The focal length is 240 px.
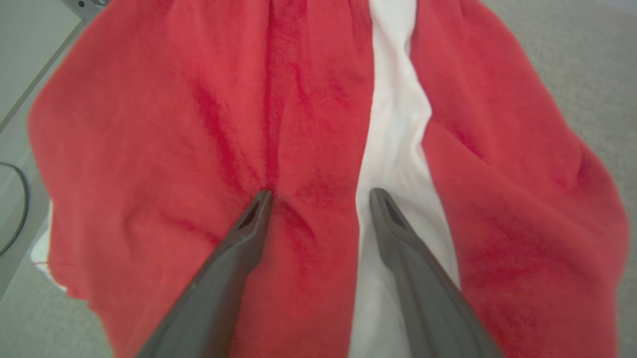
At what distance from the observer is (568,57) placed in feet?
0.376

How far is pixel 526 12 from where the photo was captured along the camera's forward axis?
0.124m

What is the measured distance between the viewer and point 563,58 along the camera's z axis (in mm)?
114

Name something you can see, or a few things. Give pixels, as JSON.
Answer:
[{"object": "red garment", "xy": [164, 139]}, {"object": "dark cable", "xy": [27, 200]}, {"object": "white band", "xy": [398, 144]}]

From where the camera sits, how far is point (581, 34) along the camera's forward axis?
120 mm
